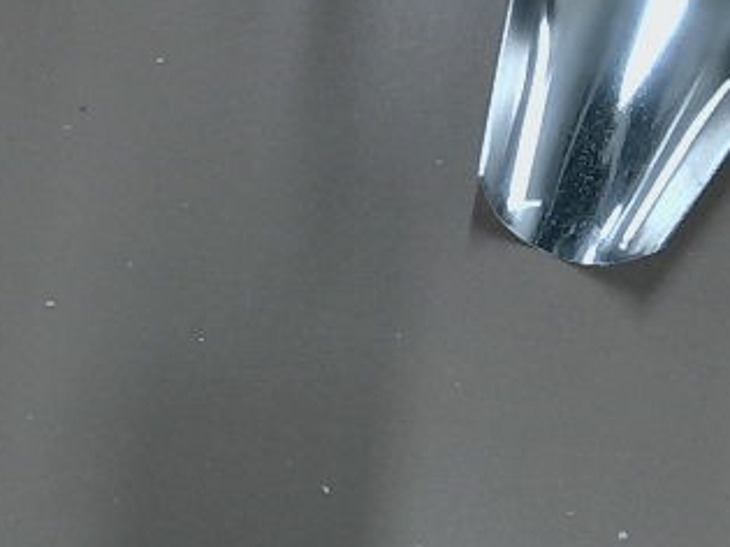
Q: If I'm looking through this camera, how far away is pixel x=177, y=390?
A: About 38.6 cm
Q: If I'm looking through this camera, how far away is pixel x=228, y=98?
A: About 39.5 cm
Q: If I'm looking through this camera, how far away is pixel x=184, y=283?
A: About 39.0 cm
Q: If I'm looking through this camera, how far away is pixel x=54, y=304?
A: About 39.3 cm
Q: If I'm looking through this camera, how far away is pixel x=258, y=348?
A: About 38.5 cm
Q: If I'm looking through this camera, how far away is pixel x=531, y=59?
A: About 35.9 cm
